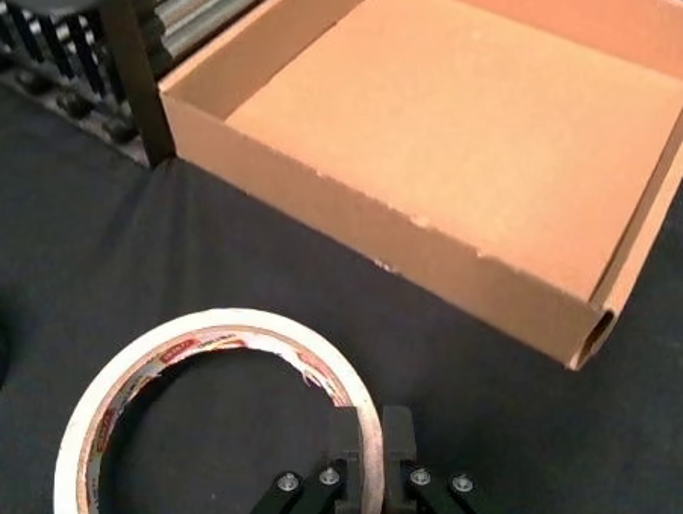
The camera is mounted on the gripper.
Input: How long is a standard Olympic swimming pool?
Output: An Olympic swimming pool is 50 meters long.
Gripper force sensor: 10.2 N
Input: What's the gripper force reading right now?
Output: 10.2 N
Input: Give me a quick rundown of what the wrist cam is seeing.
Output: The gripper at the bottom is holding the rim of a roll of tape over a black cloth surface. An open, empty cardboard box sits at the upper right. Some dark metal hardware is visible in the upper left corner.
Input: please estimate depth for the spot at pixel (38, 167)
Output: About 27.8 cm from the camera.
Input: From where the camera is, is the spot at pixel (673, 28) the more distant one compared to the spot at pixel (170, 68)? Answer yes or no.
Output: Yes
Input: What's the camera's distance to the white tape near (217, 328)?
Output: Somewhere near 19.8 cm.
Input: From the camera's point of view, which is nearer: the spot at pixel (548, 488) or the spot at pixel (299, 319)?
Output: The nearer one is the spot at pixel (548, 488).
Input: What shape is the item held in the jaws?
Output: It's a round ring with an open center.
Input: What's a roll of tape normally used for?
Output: Sticking or sealing things
